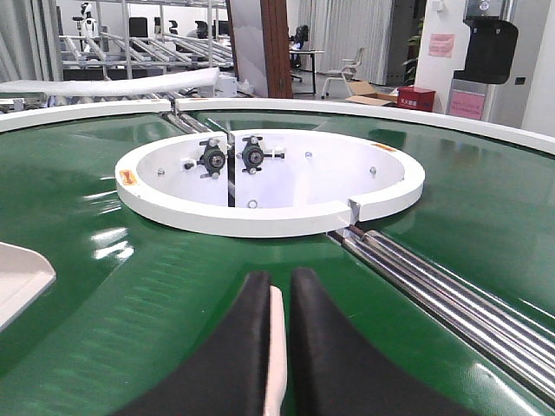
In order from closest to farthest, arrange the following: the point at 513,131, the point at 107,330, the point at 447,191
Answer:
the point at 107,330 → the point at 447,191 → the point at 513,131

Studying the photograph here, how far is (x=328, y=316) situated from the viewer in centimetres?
8.9

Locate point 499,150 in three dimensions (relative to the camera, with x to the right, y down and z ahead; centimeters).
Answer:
(63.4, -12.6, 124.6)

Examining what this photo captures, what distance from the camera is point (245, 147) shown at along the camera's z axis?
3.756 feet

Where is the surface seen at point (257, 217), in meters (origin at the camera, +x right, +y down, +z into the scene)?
(-0.035, 0.036, 0.655)

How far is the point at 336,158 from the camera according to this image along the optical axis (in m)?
1.14

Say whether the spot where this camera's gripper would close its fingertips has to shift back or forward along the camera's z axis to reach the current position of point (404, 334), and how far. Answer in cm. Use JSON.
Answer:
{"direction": "forward", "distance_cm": 35.6}

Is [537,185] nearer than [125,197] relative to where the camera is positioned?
No

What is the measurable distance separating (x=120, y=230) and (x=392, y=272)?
0.42 metres

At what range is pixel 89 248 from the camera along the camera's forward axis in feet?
2.03

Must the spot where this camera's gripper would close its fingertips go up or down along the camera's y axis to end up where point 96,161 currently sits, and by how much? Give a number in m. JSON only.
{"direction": "up", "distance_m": 0.104}

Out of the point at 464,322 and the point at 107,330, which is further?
the point at 464,322

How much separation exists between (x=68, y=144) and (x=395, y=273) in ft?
2.96

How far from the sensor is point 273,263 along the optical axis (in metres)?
0.60

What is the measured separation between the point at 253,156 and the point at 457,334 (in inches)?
30.07

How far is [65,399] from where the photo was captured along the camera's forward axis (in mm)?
377

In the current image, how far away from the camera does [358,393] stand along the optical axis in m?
0.06

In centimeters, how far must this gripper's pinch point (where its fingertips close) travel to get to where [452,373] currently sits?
37.9

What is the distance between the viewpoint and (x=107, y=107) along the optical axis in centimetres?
140.1

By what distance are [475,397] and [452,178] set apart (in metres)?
0.67

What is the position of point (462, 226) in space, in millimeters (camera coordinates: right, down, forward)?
(317, 57, 748)

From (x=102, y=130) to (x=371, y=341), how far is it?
1.31 metres

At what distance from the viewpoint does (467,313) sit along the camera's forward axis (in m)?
0.52

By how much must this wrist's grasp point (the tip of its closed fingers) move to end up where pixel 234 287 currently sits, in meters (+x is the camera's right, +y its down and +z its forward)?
(-0.058, 0.089, 0.425)

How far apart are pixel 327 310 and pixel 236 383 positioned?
2.5 cm

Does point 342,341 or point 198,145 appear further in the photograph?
point 198,145

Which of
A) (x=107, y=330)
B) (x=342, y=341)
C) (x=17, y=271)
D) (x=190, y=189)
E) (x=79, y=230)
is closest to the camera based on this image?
(x=342, y=341)
